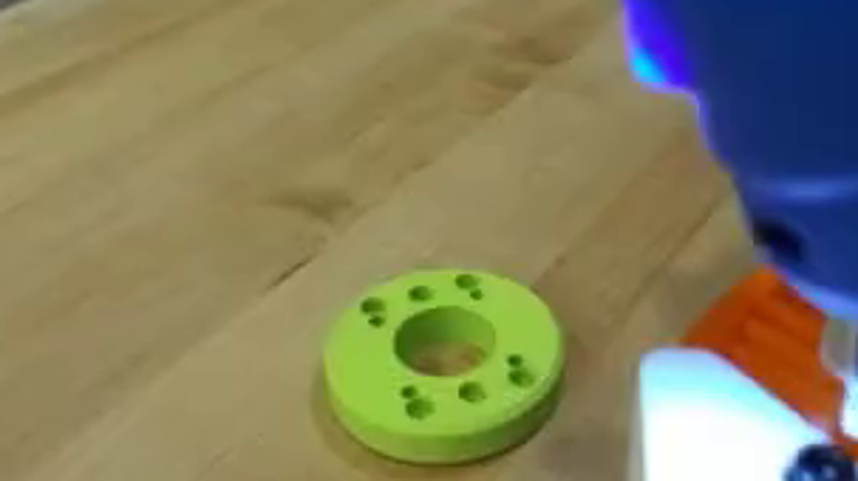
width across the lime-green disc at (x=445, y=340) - 9 centimeters.
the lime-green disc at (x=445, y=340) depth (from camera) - 40 centimeters.
